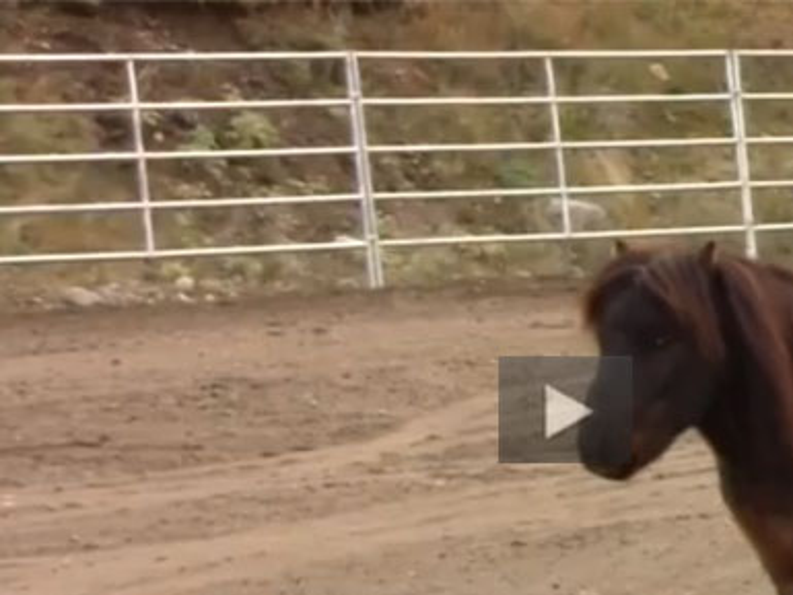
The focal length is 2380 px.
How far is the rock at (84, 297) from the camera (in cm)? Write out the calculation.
Edges: (60, 297), (103, 299)
Actual span: about 30.2 cm
Span in pixels = sqrt((103 - 60)^2 + (299 - 297)^2) = 43 px
Distance = focal length * actual span / span in pixels = 2380 * 30.2 / 43 = 1671.5 cm
